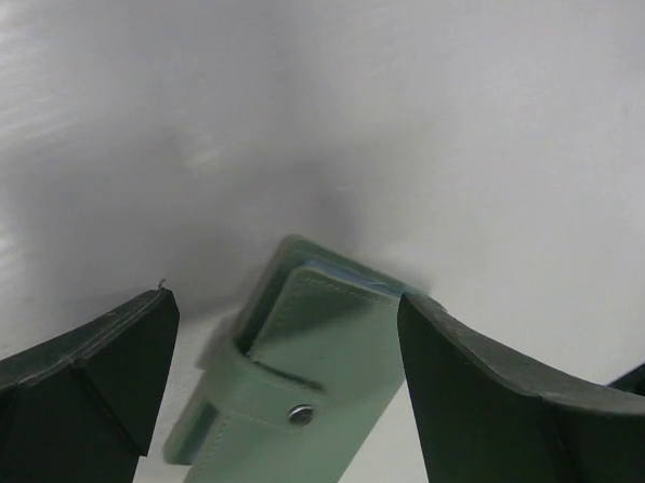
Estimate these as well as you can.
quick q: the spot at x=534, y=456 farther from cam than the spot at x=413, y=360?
No.
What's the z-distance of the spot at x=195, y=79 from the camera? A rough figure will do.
The spot at x=195, y=79 appears at a camera distance of 13 cm.
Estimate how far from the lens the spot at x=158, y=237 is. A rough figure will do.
The range from the camera to the spot at x=158, y=237 is 14 cm.
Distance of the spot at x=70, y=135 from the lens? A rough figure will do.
Seen from the camera, the spot at x=70, y=135 lies at a depth of 12 cm.
